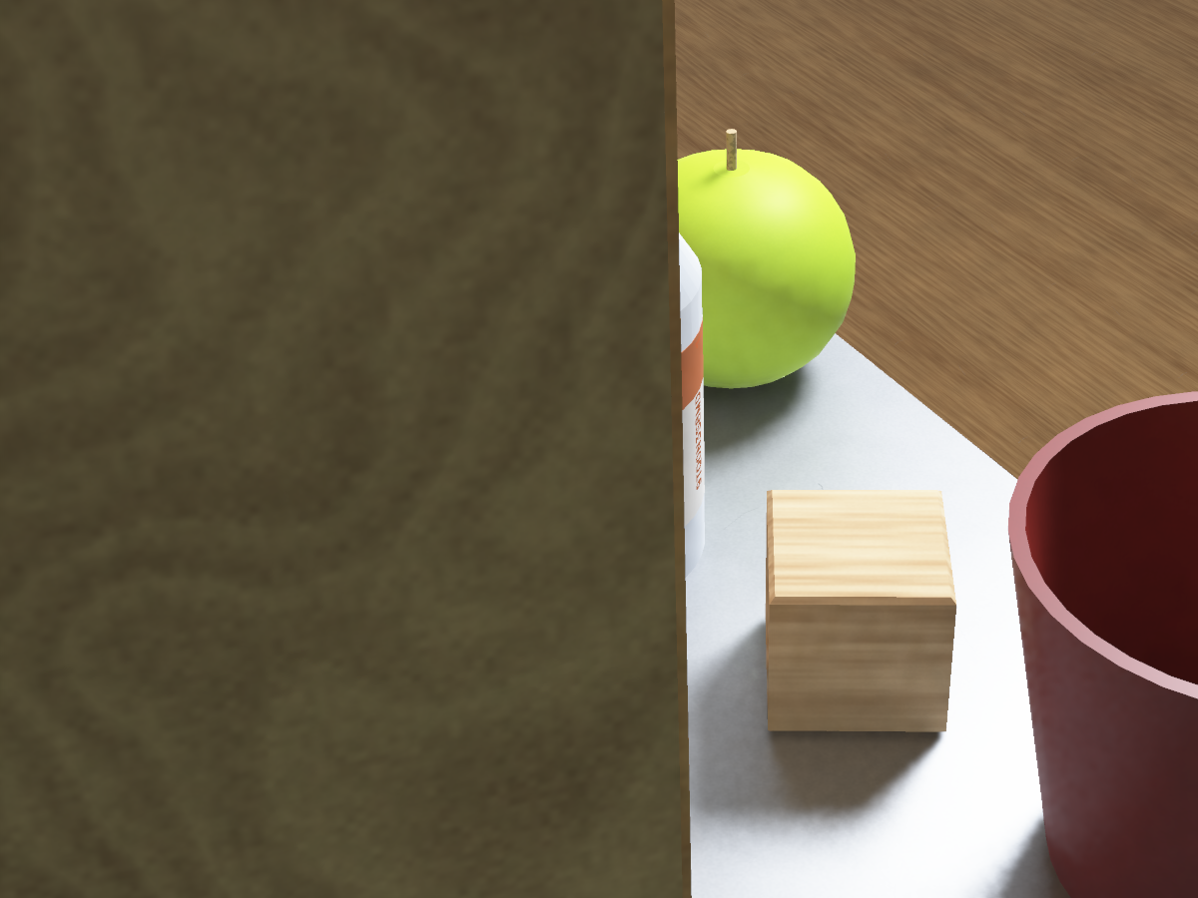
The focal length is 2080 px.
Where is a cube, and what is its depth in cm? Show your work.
Location: (858, 611)
Edges: (861, 490), (861, 730)
Apparent span = 730 - 490 = 240 px
Actual span ≈ 5.0 cm
Depth = focal length · actual span / apparent span = 2080 · 5.0 / 240 = 43.3 cm
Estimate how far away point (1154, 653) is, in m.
0.413
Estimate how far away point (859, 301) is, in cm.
181.6
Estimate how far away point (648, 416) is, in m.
0.256
